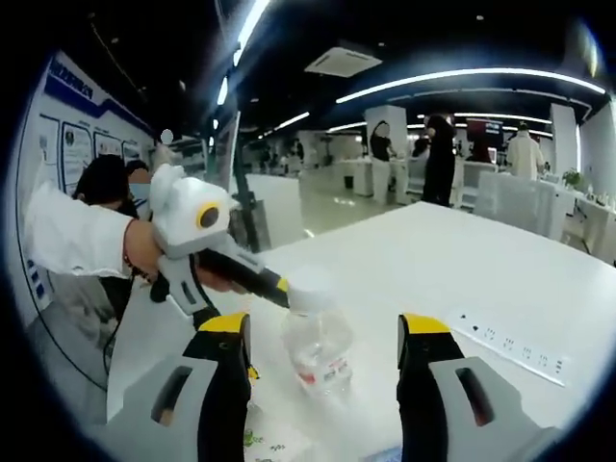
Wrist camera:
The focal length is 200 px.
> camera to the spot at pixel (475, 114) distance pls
About 3.180 meters.
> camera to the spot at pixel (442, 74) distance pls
About 2.648 meters.
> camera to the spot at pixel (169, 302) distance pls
About 0.343 meters.
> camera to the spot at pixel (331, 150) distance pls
About 4.965 meters.
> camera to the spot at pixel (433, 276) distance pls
About 0.368 meters.
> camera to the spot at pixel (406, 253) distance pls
About 0.472 meters.
